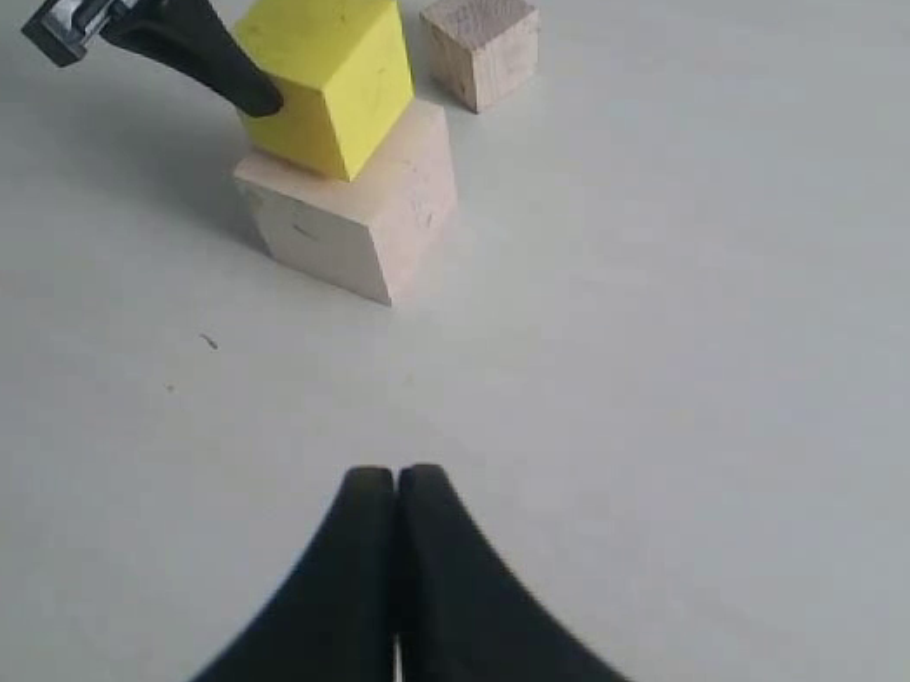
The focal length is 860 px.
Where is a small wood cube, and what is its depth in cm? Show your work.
Position in the image: (482, 28)
Endpoints: (434, 73), (533, 7)
Span in the image = sqrt((533 - 434)^2 + (73 - 7)^2) = 119 px
Actual span ≈ 7.3 cm
Distance = focal length * actual span / span in the image = 860 * 7.3 / 119 = 52.8 cm
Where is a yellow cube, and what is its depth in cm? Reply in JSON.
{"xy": [324, 37], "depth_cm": 36.4}
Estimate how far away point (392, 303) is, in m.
0.464
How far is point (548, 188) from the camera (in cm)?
48.8
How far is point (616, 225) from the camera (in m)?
0.467
